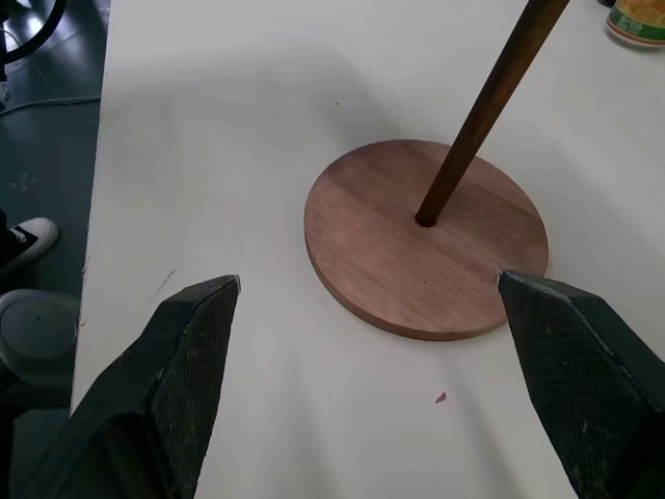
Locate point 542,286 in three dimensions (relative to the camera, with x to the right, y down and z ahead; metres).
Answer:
(0.045, 0.008, 0.084)

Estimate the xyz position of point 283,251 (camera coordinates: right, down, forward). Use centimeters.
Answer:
(-2.5, 0.1, 23.2)

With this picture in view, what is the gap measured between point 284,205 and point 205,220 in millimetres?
48

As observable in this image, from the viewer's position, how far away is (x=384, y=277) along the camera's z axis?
21.3 cm

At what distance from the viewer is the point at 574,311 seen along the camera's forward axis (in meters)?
0.073

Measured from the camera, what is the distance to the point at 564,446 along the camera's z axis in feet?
0.242

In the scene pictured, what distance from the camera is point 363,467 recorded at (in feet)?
0.556

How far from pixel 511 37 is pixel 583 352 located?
4.92 inches

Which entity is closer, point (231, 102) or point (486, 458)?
point (486, 458)

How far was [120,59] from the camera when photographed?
33.6 centimetres

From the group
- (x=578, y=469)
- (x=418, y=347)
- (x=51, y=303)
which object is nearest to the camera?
(x=578, y=469)

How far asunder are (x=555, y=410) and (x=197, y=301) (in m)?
0.071

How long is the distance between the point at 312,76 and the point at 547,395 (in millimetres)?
310

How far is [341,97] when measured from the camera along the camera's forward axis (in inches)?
12.54

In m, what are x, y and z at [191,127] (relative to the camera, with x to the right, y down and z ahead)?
(-0.096, -0.087, 0.290)

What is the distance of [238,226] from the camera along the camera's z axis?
0.241m

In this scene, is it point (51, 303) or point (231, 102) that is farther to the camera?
point (51, 303)

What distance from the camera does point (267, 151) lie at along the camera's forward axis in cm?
27.9

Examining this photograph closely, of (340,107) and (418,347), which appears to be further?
(340,107)

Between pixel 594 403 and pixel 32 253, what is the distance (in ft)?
4.300

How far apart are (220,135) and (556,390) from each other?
263 millimetres

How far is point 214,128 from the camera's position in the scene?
0.290 m

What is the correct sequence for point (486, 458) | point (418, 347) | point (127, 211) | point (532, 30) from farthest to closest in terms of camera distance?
point (127, 211), point (418, 347), point (486, 458), point (532, 30)
